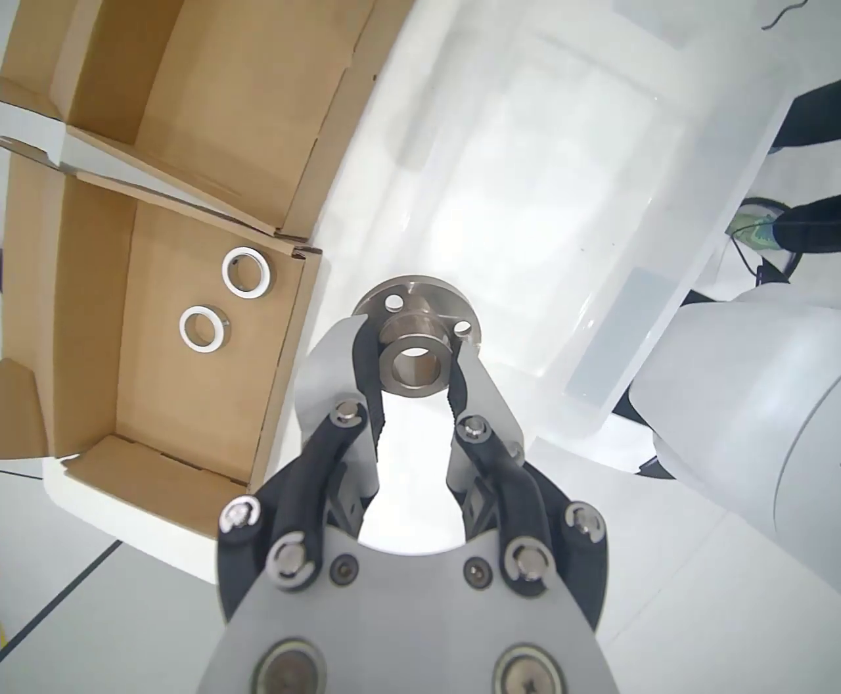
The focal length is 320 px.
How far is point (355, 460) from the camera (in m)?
0.086
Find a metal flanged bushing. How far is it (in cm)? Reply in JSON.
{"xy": [418, 317], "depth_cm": 11.8}
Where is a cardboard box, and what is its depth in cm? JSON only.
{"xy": [171, 430], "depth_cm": 37.4}
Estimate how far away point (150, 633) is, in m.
0.517
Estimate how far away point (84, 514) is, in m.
0.426
